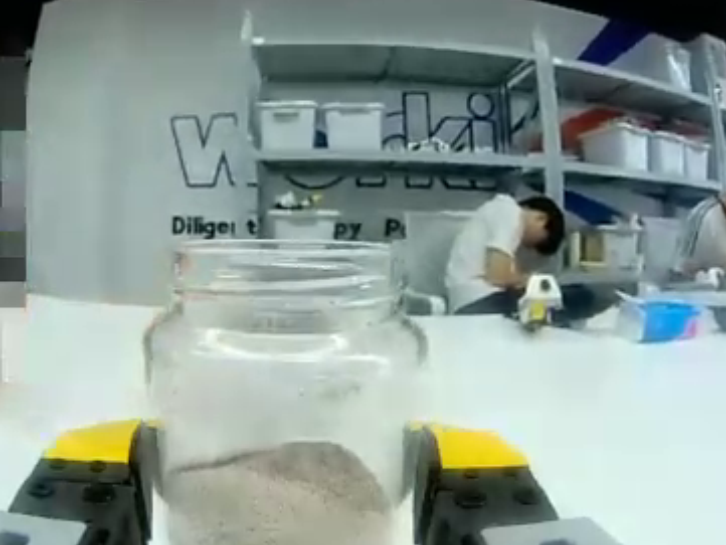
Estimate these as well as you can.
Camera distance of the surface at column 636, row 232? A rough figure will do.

It's roughly 210 centimeters from the lens.

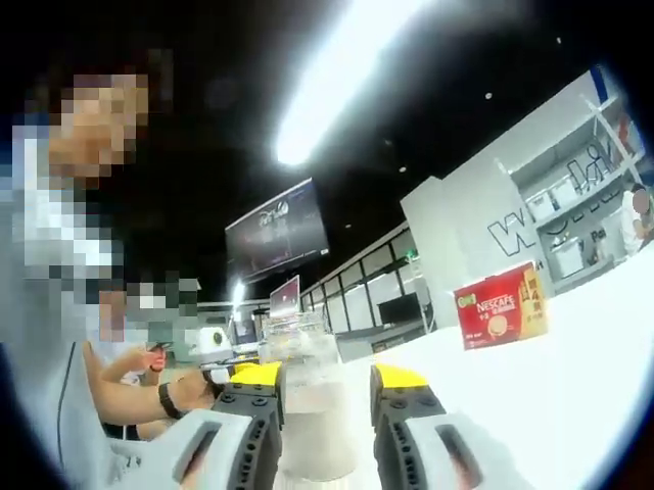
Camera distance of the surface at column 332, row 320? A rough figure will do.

It's roughly 582 centimeters from the lens.

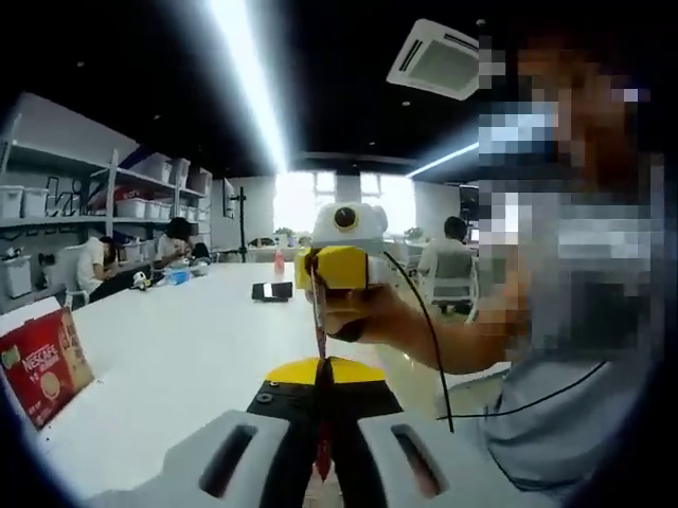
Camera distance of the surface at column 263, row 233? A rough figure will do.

It's roughly 500 centimeters from the lens.

